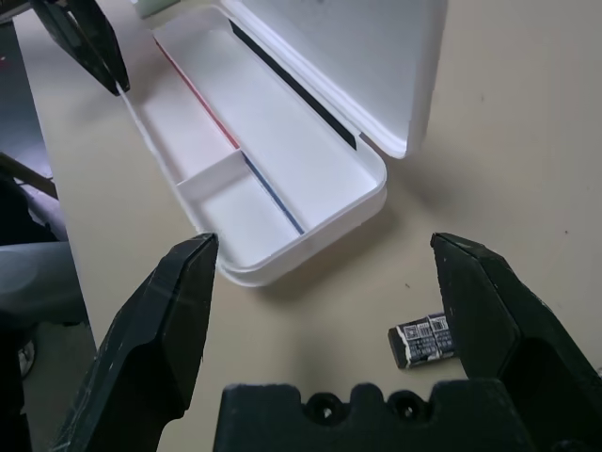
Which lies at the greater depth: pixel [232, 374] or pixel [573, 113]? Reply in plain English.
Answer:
Of the two, pixel [232, 374] and pixel [573, 113], the farther is pixel [573, 113].
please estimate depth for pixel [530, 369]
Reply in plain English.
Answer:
The scene depth at pixel [530, 369] is 7.6 cm.
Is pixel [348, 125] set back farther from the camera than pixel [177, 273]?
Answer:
Yes
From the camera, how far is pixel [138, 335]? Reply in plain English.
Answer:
The scene depth at pixel [138, 335] is 7.5 cm.
